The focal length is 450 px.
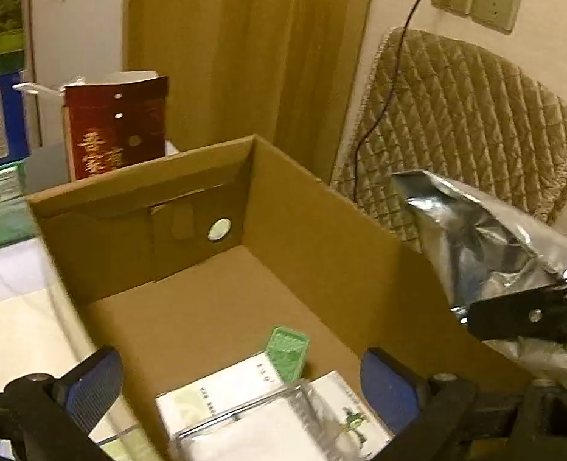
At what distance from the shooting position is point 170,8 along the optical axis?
0.587 meters

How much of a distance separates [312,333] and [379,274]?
0.322 ft

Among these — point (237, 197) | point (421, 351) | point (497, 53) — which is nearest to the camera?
point (421, 351)

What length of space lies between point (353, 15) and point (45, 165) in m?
0.649

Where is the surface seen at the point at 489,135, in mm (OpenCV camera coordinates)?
(326, -150, 651)

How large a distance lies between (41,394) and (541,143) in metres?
0.683

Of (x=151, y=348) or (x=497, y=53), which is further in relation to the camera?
(x=497, y=53)

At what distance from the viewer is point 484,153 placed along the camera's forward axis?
664 millimetres

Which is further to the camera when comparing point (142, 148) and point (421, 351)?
point (142, 148)

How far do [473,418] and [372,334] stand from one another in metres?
0.277

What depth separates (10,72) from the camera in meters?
0.324

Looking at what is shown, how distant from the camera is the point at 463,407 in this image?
0.266ft

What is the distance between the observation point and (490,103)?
634 millimetres

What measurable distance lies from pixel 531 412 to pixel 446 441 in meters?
0.023

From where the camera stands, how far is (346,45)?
33.07 inches

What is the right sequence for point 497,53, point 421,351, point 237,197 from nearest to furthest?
point 421,351 < point 237,197 < point 497,53

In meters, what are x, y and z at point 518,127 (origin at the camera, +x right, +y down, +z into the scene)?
(0.358, -0.156, 0.607)

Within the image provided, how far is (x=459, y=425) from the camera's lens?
0.248ft

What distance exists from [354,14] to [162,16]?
1.299 feet

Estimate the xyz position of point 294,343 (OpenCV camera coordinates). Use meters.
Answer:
(0.008, 0.084, 0.329)

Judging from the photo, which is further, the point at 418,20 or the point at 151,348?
the point at 418,20

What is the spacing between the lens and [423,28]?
0.732 meters

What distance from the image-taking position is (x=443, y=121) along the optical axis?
710mm
